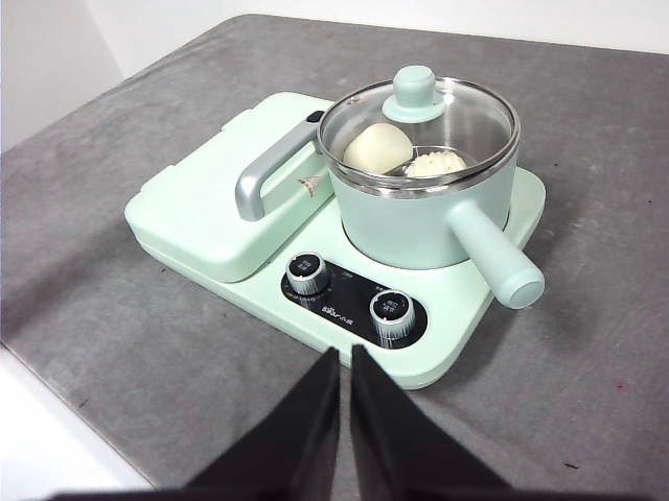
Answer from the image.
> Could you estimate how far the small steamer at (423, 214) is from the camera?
Roughly 34.9 cm.
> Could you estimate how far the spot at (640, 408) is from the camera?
Roughly 34.2 cm.
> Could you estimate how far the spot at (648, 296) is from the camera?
Roughly 40.3 cm.
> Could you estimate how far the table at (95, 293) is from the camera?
Roughly 51.4 cm.
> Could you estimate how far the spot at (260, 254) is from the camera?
Roughly 41.9 cm.
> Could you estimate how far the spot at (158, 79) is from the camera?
Roughly 88.0 cm.
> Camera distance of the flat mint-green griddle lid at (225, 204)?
Roughly 44.1 cm.
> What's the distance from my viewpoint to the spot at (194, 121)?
Roughly 74.7 cm.
